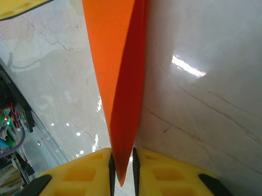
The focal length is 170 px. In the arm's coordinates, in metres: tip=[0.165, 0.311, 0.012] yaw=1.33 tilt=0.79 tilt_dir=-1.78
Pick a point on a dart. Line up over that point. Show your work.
Dart: at (119, 73)
Going straight down, the gripper lands at: (124, 156)
Error right in the picture ≈ 0.002 m
Error up in the picture ≈ 0.050 m
Picture right, in the arm's axes = (cos(yaw), sin(yaw)) = (cos(1.33), sin(1.33)) = (0.238, 0.971)
Picture up, in the arm's axes = (-sin(yaw), cos(yaw)) = (-0.971, 0.238)
Move = error right × picture right + error up × picture up = 0.002 × (0.238, 0.971) + 0.050 × (-0.971, 0.238) = (-0.048, 0.014) m
Target = tip + move = (0.165, 0.311) + (-0.048, 0.014) = (0.117, 0.325) m
Distance to move = √((-0.048)² + 0.014²) = 0.050 m
Lined up already (within 0.02 m)? 0.050 ≥ 0.02, so no
